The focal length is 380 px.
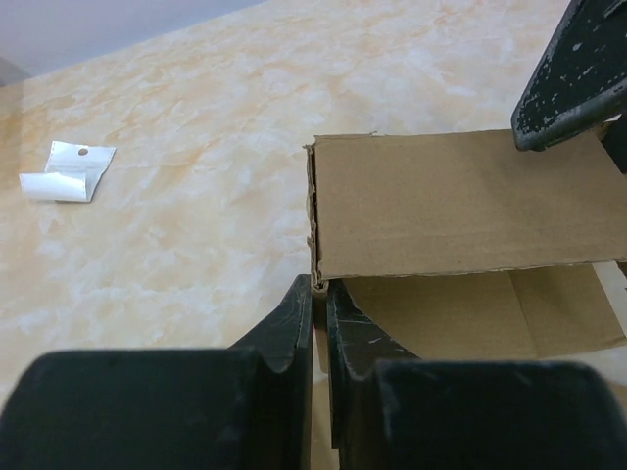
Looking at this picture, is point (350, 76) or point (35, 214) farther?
point (350, 76)

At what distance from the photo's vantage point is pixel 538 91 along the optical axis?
10.8cm

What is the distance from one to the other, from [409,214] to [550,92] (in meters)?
0.052

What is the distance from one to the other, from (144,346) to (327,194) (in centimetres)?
16.4

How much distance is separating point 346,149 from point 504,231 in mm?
60

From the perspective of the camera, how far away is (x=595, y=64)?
0.310 feet

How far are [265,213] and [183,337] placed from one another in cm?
9.9

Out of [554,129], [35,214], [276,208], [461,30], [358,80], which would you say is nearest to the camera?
[554,129]

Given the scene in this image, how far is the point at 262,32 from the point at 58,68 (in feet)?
0.819

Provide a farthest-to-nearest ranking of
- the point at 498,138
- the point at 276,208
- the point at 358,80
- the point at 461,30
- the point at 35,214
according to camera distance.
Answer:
the point at 461,30, the point at 358,80, the point at 35,214, the point at 276,208, the point at 498,138

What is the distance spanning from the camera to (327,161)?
0.137 meters

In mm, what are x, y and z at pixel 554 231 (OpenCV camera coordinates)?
(73, -1, 117)

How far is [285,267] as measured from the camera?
245 millimetres

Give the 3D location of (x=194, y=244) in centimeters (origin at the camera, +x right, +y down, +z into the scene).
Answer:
(-8.6, 0.6, 26.6)

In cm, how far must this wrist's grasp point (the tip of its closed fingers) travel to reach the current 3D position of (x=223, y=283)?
11.4

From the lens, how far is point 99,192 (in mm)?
310

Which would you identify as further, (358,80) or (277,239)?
(358,80)

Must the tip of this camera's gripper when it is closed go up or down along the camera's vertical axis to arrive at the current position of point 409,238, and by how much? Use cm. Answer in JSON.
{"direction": "up", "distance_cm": 1.8}

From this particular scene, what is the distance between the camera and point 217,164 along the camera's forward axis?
31.1cm

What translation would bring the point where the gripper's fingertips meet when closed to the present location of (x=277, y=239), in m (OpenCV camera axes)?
(-0.028, -0.017, 0.110)

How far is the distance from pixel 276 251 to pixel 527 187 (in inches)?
6.37

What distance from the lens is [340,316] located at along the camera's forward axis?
0.100m

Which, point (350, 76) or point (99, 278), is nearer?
point (99, 278)

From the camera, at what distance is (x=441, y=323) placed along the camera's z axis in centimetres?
19.9

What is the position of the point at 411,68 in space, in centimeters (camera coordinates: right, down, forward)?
(8.8, -15.7, 35.7)

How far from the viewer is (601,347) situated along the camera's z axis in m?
0.185

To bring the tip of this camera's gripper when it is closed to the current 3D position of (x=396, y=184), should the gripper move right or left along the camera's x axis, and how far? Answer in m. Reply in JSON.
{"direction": "right", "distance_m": 0.025}
